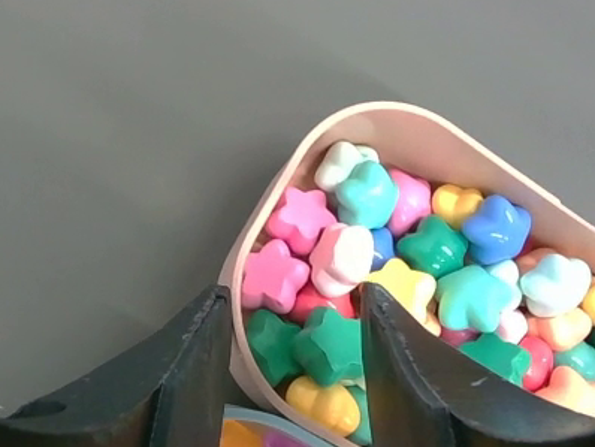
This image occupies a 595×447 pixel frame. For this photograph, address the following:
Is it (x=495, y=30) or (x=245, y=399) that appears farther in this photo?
(x=495, y=30)

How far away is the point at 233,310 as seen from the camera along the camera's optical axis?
152 millimetres

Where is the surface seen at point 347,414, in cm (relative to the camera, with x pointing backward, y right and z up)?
(-16.5, 1.4, -5.4)

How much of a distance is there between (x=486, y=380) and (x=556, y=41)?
220 mm

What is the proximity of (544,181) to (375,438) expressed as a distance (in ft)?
0.530

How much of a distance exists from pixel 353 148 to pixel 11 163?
107 mm

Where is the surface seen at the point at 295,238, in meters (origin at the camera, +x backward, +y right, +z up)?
(-0.178, -0.001, -0.005)

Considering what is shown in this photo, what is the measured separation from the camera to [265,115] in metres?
0.209

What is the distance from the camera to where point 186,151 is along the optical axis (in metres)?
0.197

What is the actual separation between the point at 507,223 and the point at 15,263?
15.4 cm

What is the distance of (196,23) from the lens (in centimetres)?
20.9

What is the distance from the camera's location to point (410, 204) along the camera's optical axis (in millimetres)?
191

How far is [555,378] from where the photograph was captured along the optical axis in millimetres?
185

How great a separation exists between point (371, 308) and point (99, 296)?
0.093 m

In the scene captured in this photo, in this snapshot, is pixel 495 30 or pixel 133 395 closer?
pixel 133 395

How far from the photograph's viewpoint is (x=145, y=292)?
18.3 centimetres

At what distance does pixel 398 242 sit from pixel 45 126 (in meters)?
0.120

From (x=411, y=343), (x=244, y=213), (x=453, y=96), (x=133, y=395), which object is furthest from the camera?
(x=453, y=96)

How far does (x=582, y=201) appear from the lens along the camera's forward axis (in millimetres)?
245

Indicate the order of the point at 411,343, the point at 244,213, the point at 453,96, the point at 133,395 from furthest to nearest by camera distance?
the point at 453,96 > the point at 244,213 > the point at 411,343 > the point at 133,395

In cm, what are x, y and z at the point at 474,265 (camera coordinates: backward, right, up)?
(-19.3, 5.8, -1.4)

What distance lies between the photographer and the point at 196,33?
0.208 m
